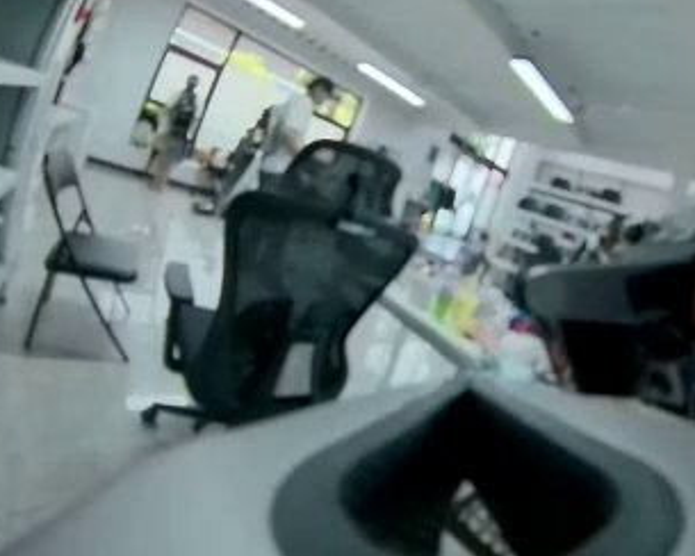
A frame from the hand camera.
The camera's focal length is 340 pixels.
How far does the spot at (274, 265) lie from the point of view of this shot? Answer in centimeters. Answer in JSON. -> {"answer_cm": 83.7}
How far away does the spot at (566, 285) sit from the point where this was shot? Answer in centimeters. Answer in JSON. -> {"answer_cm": 14.5}
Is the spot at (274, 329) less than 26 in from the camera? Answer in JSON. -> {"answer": false}
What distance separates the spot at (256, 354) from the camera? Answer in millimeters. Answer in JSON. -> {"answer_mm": 969}
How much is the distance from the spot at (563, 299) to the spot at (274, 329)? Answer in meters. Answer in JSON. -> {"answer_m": 0.868}
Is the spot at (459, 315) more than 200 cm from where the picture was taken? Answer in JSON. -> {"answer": false}
